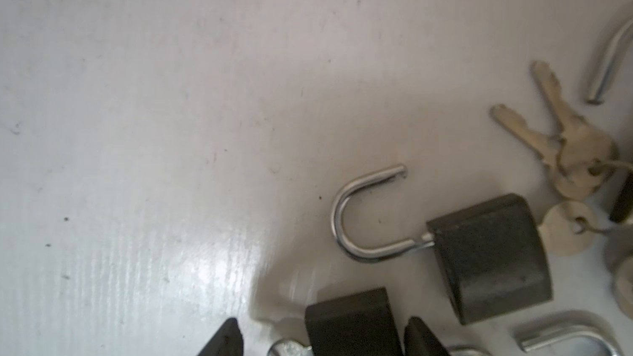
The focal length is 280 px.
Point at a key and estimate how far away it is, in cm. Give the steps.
Position in the image: (508, 118)
Edge pixels: (502, 104), (585, 198)
Size in pixels = sqrt((585 - 502)^2 + (198 - 104)^2) = 125 px
Real size: about 3.8 cm
Distance from the camera = focal length * real size / size in pixels = 280 * 3.8 / 125 = 8.5 cm
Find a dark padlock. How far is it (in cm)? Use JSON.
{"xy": [351, 329], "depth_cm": 9.2}
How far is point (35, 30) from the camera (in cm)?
9.5
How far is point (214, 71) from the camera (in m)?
0.093
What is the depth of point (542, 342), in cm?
9.7
